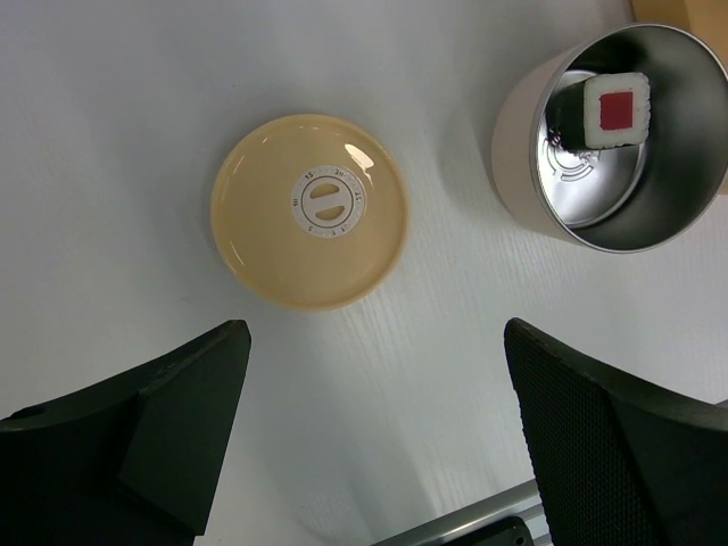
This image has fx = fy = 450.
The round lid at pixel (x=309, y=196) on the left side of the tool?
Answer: Yes
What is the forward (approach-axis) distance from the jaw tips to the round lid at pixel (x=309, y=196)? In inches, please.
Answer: 4.6 inches ahead.
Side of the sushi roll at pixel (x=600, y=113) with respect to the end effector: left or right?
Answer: I'm going with right.
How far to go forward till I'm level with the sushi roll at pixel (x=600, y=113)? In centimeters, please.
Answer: Close to 15.4 centimeters.
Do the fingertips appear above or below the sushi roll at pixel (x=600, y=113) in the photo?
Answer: The fingertips appear below the sushi roll at pixel (x=600, y=113) in the photo.
